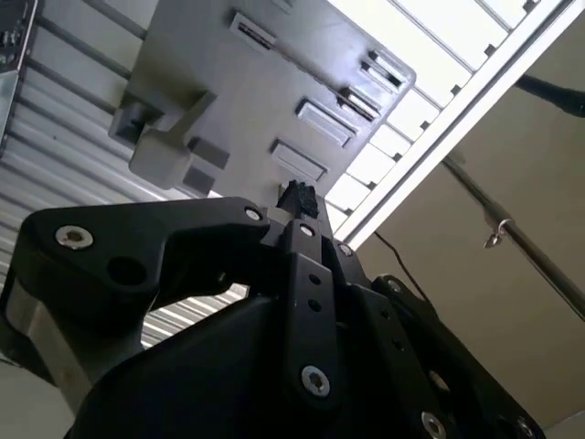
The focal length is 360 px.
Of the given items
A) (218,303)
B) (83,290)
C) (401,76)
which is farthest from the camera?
(218,303)

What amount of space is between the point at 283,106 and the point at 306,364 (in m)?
0.298

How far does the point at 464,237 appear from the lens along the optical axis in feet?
4.633

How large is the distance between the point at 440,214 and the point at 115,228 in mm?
1405

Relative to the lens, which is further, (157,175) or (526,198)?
(526,198)

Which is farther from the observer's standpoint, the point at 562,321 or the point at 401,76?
the point at 562,321

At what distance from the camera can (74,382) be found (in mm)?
62

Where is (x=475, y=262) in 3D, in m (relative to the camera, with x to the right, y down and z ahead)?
(0.761, 0.182, 1.485)

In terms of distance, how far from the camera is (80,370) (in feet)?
0.197

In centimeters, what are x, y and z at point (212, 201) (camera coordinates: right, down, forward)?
(-2.3, -0.5, 10.5)

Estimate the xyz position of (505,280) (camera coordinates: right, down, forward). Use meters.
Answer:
(0.923, 0.264, 1.543)

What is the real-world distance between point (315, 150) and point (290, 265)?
0.901ft

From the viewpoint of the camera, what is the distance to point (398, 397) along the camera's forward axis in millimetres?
66

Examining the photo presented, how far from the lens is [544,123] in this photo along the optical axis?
114.5 centimetres

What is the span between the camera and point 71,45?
314 mm

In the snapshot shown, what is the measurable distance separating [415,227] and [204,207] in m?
1.374

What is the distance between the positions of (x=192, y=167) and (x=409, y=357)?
1.057ft

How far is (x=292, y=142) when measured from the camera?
35.1 cm

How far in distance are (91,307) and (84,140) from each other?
0.355 meters

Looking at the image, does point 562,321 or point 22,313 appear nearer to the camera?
point 22,313

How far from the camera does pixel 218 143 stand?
1.161 ft

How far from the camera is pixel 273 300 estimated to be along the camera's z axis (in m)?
0.089

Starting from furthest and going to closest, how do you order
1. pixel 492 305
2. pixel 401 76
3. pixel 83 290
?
pixel 492 305, pixel 401 76, pixel 83 290
